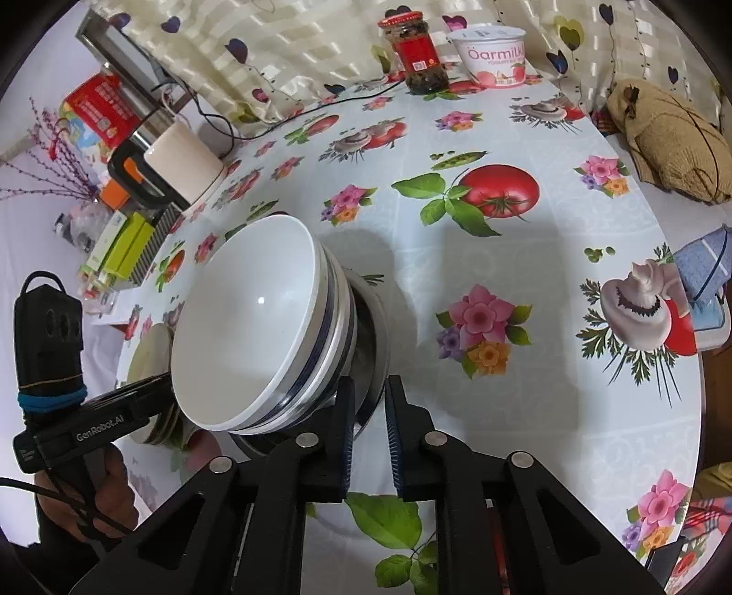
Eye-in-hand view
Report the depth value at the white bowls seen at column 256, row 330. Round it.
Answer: Depth: 16 centimeters.
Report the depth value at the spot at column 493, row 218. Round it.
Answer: Depth: 18 centimeters.
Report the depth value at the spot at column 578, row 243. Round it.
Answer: Depth: 15 centimeters.
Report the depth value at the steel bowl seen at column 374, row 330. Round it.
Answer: Depth: 13 centimeters.
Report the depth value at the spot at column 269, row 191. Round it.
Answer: Depth: 35 centimeters.
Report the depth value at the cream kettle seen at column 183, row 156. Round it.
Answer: Depth: 40 centimeters.
